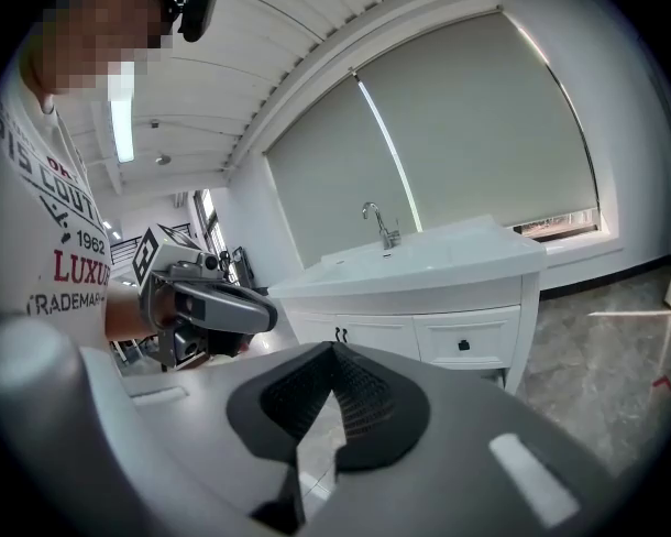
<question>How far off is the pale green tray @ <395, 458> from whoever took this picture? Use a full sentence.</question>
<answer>I can't spot any pale green tray.</answer>
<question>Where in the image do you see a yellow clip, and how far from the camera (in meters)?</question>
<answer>There isn't a yellow clip in this view.</answer>
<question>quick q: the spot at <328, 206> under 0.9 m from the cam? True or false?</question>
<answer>False.</answer>
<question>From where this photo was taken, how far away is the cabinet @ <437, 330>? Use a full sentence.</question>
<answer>The cabinet @ <437, 330> has a depth from the camera of 0.43 m.</answer>
